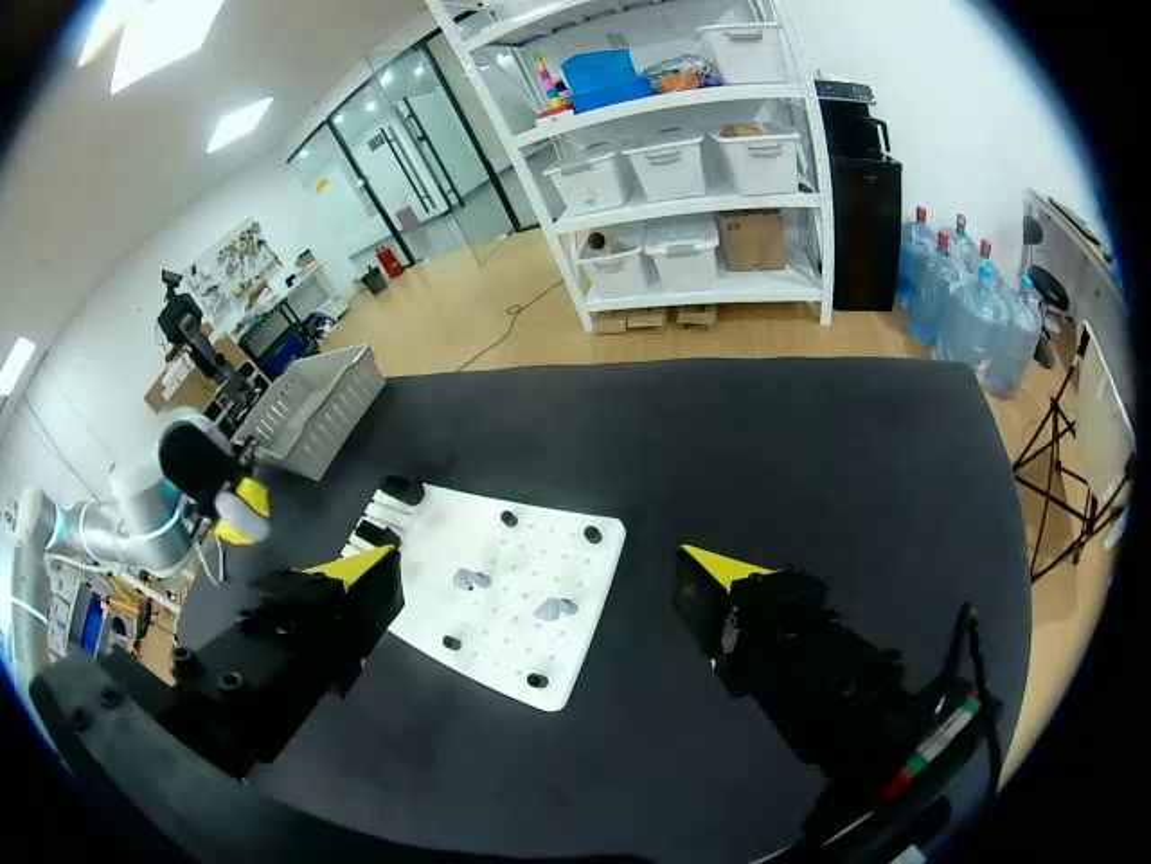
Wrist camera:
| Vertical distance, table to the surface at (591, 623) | 0.0 inches. |
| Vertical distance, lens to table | 10.7 inches. |
